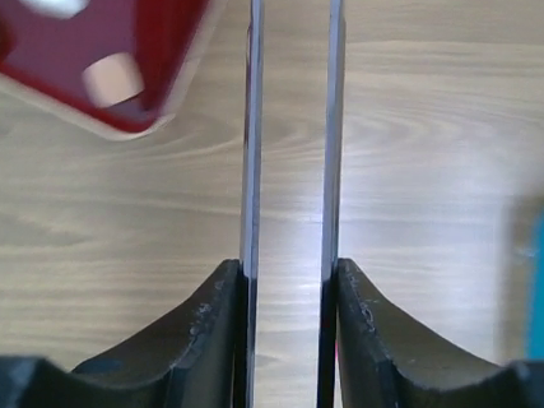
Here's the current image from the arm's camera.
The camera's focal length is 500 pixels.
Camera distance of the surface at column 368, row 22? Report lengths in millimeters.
The depth is 314 millimeters.

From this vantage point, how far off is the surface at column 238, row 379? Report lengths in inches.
Estimated at 5.1 inches.

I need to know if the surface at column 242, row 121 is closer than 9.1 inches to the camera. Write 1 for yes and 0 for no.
0

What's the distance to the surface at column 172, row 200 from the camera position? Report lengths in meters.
I'd estimate 0.343 meters.

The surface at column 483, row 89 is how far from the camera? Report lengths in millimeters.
The depth is 319 millimeters.

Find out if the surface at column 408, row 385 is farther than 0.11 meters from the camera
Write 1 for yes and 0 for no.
0

